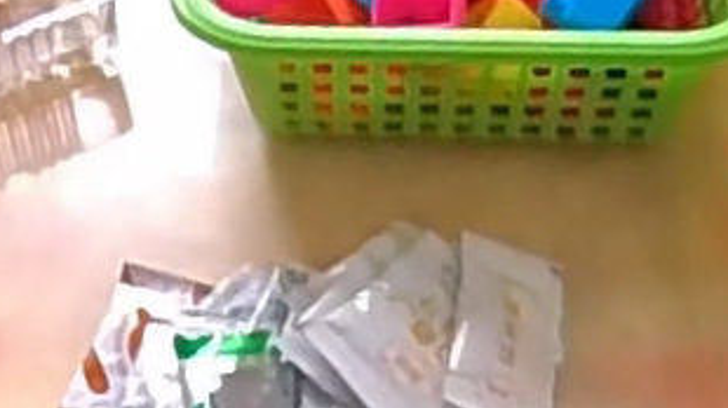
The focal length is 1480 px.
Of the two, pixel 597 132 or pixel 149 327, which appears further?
pixel 597 132

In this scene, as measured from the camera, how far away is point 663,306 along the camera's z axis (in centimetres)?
54.4

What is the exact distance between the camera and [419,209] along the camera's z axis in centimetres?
57.3

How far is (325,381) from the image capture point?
49.1cm

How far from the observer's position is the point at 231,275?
538mm

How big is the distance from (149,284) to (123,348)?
3.2 cm

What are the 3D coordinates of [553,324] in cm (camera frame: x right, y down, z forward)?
(6.6, 4.2, 53.0)

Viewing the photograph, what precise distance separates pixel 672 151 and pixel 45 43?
25.3cm

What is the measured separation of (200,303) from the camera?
1.733 feet

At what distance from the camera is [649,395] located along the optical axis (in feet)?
1.691

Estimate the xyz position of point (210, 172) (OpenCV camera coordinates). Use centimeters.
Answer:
(-6.1, -1.3, 59.1)

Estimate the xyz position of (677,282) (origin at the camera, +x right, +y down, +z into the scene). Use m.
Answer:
(0.114, 0.028, 0.553)

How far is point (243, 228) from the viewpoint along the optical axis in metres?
0.562

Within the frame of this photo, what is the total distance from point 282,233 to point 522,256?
0.090 m

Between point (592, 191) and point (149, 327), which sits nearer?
point (149, 327)

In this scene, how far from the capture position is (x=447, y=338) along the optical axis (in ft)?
1.668

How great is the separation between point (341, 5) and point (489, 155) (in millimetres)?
83

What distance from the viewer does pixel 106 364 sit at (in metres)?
0.509

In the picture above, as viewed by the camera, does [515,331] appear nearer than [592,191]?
Yes

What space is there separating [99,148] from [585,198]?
0.202 metres

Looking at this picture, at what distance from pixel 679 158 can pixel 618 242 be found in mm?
51
